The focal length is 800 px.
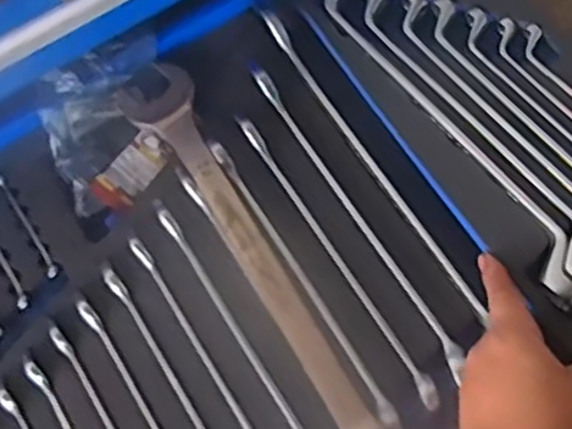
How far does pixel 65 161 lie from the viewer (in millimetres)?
639

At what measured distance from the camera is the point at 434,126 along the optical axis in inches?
22.41

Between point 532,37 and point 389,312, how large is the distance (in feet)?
0.744

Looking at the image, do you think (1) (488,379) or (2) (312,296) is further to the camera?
(2) (312,296)

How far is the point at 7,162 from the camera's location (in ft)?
2.093

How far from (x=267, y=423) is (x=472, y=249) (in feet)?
0.610

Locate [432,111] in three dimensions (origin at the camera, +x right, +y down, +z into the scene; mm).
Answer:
(107, -75, 572)

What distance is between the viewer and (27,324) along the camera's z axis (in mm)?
603

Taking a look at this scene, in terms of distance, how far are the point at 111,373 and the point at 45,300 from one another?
76 millimetres

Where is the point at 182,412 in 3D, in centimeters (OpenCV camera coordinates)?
(-6.9, 13.5, 56.8)

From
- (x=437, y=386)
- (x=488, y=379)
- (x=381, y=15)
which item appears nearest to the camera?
(x=488, y=379)

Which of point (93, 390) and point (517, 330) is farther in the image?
point (93, 390)

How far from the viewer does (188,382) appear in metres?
0.574

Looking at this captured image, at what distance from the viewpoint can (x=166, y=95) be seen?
62.9 centimetres

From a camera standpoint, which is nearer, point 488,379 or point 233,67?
point 488,379

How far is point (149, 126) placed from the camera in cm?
63.0

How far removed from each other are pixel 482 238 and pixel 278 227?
0.490 ft

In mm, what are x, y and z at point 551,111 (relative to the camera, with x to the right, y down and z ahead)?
(189, -73, 552)

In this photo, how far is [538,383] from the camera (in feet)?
1.440

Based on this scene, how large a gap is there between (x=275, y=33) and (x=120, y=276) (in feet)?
0.713

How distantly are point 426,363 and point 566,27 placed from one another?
1.122 metres

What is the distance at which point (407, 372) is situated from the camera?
54.7 cm

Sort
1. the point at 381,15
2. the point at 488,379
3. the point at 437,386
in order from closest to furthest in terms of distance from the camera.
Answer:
the point at 488,379, the point at 437,386, the point at 381,15
